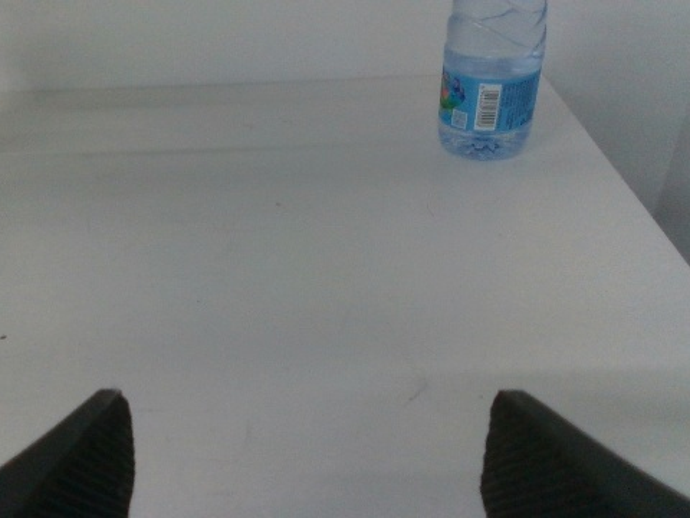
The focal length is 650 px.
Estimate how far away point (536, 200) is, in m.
0.42
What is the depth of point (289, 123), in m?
0.54
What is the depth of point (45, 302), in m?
0.36
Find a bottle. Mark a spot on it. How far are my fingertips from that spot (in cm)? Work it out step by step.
Where the fingertips would meet: at (311, 431), depth: about 11.9 cm
Bottle: at (495, 43), depth: about 42.3 cm
Forward = object depth - fingertip depth = 42.3 - 11.9 = 30.4 cm
Right of the fingertips: about 13.5 cm
Down from the fingertips: about -17.0 cm
Distance = sqrt(forward^2 + right^2 + down^2) = sqrt(30.4^2 + 13.5^2 + (-17.0)^2) = 37.4 cm
